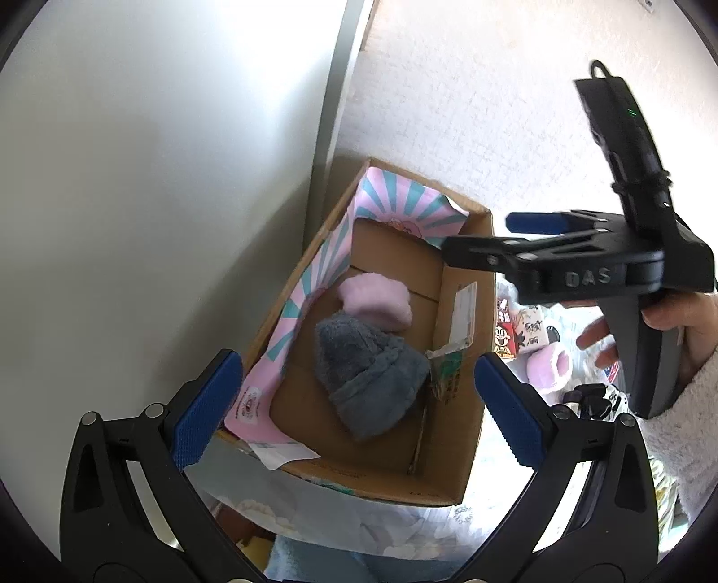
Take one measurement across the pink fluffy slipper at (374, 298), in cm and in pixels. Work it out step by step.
Real span ~ 8.7 cm
Edge pixels: (339, 285), (411, 312)
Apparent span = sqrt((411 - 339)**2 + (312 - 285)**2) = 77 px
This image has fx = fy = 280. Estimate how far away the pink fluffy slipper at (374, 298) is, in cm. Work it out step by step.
Distance from the camera = focal length * real span / apparent span = 280 * 8.7 / 77 = 31.6 cm
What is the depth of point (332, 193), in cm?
38.1
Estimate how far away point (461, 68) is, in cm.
19.9
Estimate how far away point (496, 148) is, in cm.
25.0
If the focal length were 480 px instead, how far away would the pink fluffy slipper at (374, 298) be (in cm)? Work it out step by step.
Distance from the camera = focal length * real span / apparent span = 480 * 8.7 / 77 = 54.2 cm
